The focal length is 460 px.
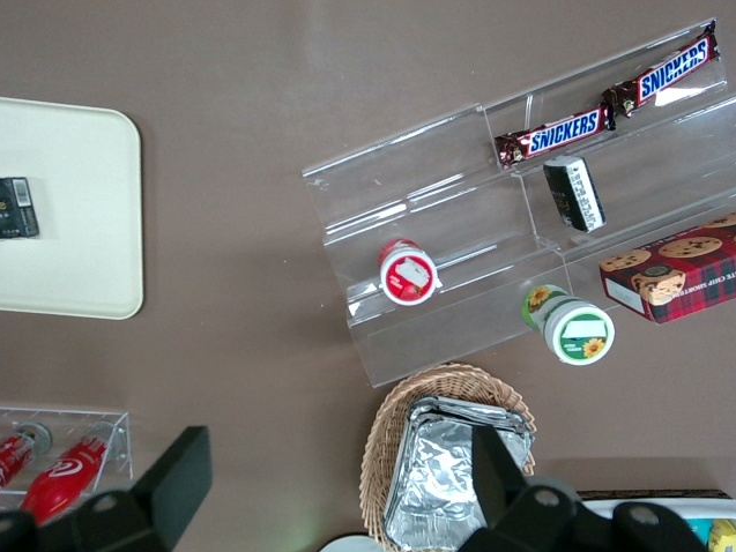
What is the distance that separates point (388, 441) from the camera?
611mm

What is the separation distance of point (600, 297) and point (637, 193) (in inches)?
6.38

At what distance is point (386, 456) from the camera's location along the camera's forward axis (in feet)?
2.018

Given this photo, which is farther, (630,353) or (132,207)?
(630,353)

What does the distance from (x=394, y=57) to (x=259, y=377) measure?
434 mm

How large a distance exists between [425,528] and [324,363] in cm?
23.9

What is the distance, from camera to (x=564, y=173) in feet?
1.430

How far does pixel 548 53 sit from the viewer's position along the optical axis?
1.710ft

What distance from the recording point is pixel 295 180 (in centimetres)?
55.4

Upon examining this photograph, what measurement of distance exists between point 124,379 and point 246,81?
1.369 ft

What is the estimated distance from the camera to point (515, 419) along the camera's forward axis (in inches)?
21.91

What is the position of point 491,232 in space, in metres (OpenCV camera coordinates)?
(0.155, -0.054, 0.571)

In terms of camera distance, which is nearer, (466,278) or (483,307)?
(483,307)

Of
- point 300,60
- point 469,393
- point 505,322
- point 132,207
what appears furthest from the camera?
point 469,393

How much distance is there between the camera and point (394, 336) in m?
0.498

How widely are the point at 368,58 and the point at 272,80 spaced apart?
11.2 centimetres

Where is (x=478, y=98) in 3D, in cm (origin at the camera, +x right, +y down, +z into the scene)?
(12.9, -20.6, 53.1)

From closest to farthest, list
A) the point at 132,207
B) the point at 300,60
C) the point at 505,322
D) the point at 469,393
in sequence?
the point at 505,322, the point at 300,60, the point at 132,207, the point at 469,393

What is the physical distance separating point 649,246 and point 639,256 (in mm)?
26

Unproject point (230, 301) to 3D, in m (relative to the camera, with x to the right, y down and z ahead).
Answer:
(-0.177, 0.033, 0.593)

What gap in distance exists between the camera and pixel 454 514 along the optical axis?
56.9cm

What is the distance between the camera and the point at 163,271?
0.582m

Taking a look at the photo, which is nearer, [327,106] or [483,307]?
[483,307]
